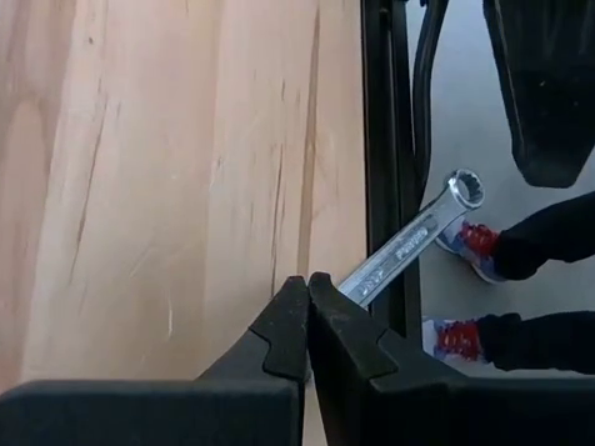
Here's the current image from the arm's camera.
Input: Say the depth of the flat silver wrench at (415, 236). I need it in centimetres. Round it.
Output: 14
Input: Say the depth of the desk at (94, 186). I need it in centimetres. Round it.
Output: 11
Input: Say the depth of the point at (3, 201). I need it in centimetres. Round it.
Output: 10
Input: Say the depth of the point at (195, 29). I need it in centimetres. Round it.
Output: 13
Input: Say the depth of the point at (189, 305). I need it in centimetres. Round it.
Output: 11
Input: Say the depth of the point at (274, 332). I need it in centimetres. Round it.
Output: 7
